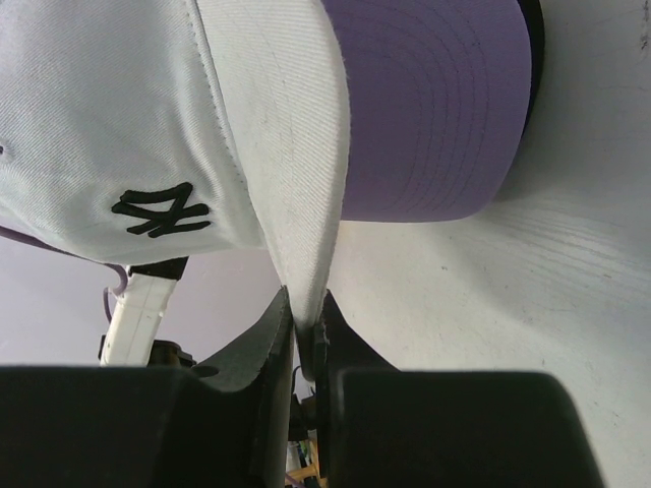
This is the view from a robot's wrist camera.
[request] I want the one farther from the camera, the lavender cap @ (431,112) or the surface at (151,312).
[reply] The surface at (151,312).
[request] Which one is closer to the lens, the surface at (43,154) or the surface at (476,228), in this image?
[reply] The surface at (43,154).
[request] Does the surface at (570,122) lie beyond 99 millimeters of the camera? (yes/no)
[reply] Yes.
